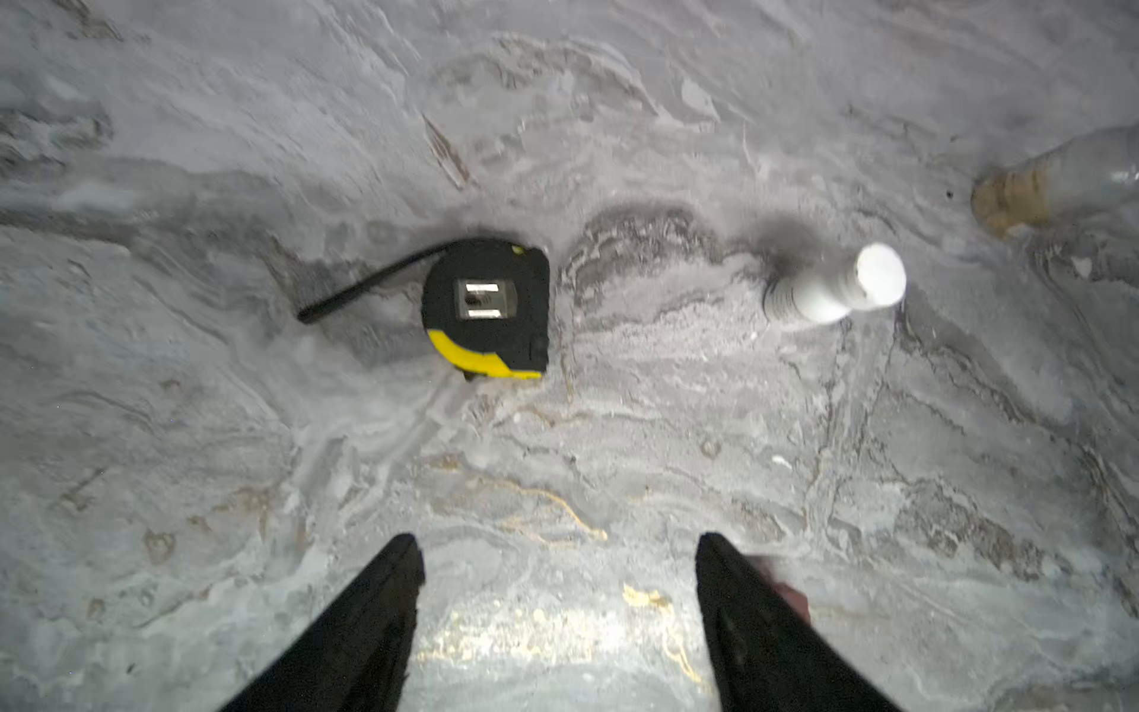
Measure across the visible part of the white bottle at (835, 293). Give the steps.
True span ≈ 3.1 cm
Edge pixels: (824, 263), (844, 316)
Apparent span = sqrt((844 - 824)^2 + (316 - 263)^2) = 57 px
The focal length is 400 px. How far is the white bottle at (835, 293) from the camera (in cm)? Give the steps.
Distance from the camera = focal length * true span / apparent span = 400 * 3.1 / 57 = 21.8 cm
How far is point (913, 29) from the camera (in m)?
0.35
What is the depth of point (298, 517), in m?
0.21
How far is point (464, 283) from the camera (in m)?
0.21
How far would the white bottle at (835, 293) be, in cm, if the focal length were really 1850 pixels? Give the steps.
Distance from the camera = focal length * true span / apparent span = 1850 * 3.1 / 57 = 100.6 cm
